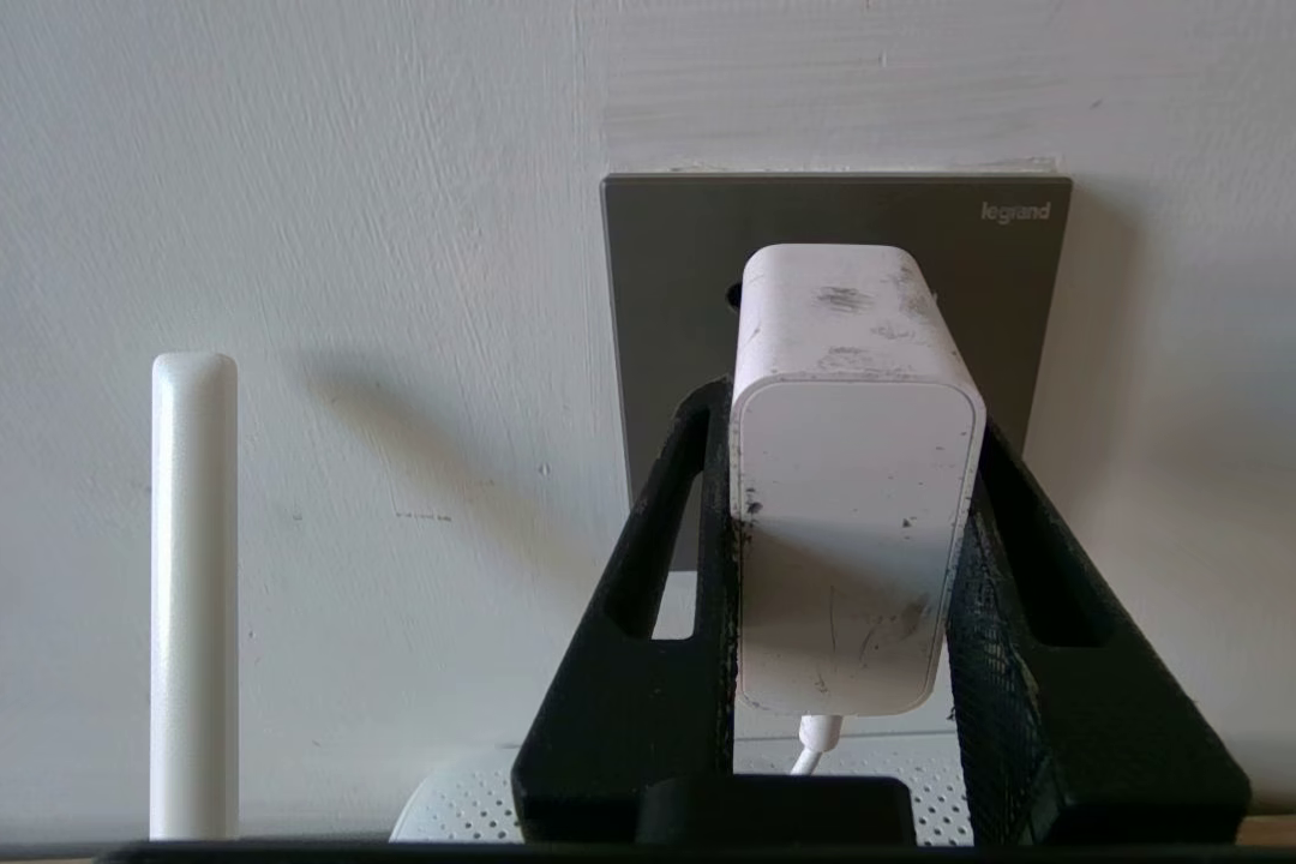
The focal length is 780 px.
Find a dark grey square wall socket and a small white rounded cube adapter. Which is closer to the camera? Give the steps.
Dark grey square wall socket: at (1027, 277), depth ≈ 15.1 cm
Small white rounded cube adapter: at (850, 480), depth ≈ 9.7 cm
Depths: 9.7 < 15.1
Closer to the camera: small white rounded cube adapter
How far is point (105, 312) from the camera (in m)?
0.16
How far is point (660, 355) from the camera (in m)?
0.16
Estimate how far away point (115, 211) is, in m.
0.15
